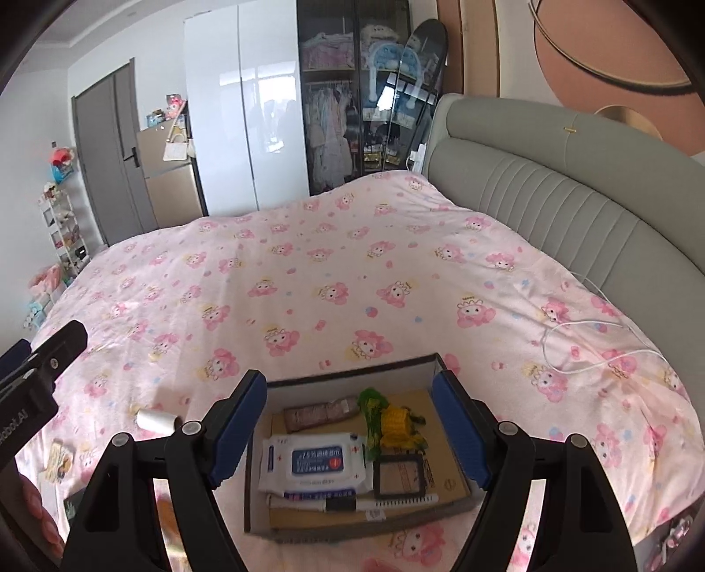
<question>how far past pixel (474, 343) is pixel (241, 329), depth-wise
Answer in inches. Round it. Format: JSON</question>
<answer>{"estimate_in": 5}</answer>
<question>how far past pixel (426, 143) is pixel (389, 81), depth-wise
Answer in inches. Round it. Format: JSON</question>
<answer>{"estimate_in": 11}</answer>
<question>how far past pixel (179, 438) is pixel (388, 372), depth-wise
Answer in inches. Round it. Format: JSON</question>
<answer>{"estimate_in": 14}</answer>
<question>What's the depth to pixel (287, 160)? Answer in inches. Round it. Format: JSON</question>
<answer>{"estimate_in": 65}</answer>
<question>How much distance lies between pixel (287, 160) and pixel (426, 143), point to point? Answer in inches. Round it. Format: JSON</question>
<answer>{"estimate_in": 38}</answer>
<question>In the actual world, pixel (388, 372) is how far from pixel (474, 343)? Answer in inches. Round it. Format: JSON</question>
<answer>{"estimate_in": 7}</answer>
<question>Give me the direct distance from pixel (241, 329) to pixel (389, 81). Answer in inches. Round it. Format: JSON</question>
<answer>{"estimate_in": 73}</answer>
